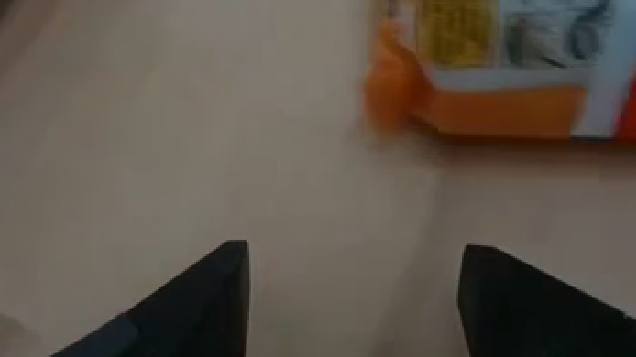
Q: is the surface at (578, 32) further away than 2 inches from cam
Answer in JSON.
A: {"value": true}
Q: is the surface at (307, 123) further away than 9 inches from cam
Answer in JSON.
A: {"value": false}
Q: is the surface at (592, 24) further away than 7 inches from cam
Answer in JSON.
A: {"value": false}
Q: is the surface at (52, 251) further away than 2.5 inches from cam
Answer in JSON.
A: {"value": true}
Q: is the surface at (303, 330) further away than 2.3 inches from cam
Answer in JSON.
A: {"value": true}
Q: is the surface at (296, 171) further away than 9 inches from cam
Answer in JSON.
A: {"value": false}
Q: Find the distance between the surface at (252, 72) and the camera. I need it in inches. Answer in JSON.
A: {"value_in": 5.9}
